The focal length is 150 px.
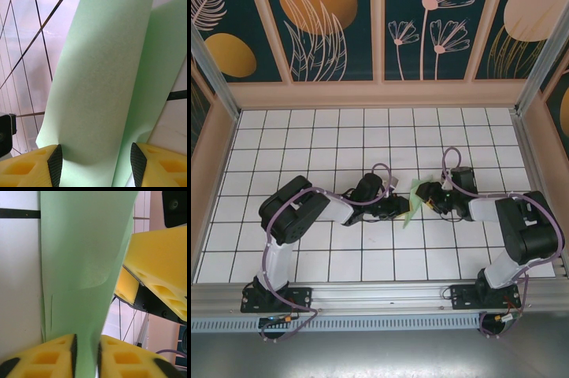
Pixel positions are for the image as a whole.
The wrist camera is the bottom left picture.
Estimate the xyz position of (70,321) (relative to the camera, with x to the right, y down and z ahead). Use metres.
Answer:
(-0.014, 0.022, 0.090)

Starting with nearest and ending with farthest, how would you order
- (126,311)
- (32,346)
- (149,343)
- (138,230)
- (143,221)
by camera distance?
(32,346), (126,311), (138,230), (143,221), (149,343)

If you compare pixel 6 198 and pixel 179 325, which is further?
pixel 179 325

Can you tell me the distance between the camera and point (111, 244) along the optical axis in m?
0.078

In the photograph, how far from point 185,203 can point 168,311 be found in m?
0.095

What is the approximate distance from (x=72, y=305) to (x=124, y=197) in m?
0.061

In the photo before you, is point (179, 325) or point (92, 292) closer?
point (92, 292)

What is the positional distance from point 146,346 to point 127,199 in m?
0.651

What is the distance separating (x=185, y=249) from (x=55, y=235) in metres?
0.064

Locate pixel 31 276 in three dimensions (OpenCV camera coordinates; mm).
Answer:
(-32, -4, 79)

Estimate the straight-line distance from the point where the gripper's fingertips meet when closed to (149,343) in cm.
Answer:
66.7

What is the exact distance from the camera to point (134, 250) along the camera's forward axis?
0.078 meters

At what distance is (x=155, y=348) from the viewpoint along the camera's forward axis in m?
0.670

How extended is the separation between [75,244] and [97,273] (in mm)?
20

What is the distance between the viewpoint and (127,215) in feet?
0.241

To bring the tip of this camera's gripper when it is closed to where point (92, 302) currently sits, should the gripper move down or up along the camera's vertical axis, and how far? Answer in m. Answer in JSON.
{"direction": "up", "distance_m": 0.025}

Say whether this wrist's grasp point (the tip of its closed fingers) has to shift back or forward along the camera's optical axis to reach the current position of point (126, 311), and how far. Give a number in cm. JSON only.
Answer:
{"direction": "forward", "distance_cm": 18.2}

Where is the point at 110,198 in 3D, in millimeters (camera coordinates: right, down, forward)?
(8, -41, 74)

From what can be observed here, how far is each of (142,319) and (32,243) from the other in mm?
443

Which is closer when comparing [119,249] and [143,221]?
[119,249]

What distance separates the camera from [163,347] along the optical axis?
651 millimetres

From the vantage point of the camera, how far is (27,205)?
0.239 ft

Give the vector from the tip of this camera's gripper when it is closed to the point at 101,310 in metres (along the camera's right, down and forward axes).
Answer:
(0.008, -0.021, -0.010)

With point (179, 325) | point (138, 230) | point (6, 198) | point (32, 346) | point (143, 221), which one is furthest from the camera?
point (179, 325)

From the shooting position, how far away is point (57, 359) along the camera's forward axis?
68mm

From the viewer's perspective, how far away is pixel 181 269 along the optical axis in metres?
0.069

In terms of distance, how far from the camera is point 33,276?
0.262 ft
